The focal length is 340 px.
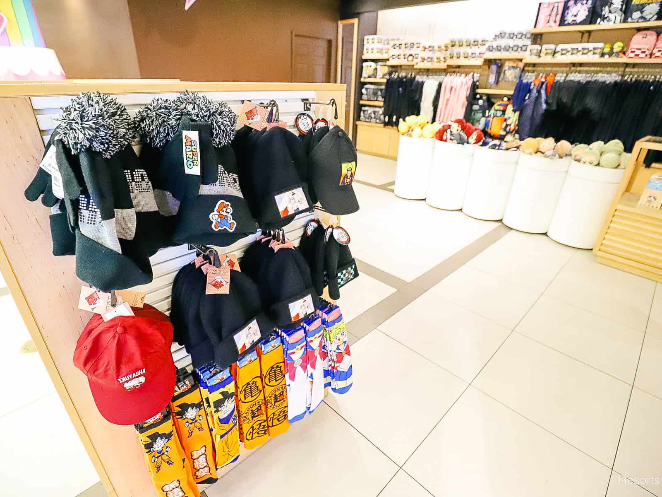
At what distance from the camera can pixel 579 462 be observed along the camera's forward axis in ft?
5.14

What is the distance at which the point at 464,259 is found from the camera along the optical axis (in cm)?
327

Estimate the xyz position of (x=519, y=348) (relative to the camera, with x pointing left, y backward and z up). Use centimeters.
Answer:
(-119, -221, -63)

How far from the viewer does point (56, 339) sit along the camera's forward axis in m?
0.94

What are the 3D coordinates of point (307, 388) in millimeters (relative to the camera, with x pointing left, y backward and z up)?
(101, -1440, -587)

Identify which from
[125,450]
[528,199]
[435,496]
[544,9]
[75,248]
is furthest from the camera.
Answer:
[544,9]

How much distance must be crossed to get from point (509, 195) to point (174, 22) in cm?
495

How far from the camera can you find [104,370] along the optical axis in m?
0.83

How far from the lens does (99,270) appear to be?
0.72 m

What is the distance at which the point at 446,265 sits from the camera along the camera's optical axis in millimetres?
3163

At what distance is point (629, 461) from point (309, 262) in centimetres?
169

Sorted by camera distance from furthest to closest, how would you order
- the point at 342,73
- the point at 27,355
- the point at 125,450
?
the point at 342,73 → the point at 27,355 → the point at 125,450

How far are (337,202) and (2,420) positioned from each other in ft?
6.65

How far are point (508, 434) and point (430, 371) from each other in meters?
0.47

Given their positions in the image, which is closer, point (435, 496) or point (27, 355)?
point (435, 496)

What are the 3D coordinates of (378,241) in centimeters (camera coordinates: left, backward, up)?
(-49, -359, 8)

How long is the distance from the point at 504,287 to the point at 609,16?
4107 millimetres

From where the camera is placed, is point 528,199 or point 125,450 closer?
point 125,450

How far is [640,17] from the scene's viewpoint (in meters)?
4.25

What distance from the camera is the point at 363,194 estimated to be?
490 centimetres

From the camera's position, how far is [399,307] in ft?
8.41

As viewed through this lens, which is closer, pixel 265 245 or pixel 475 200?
pixel 265 245

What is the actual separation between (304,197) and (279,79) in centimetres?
631
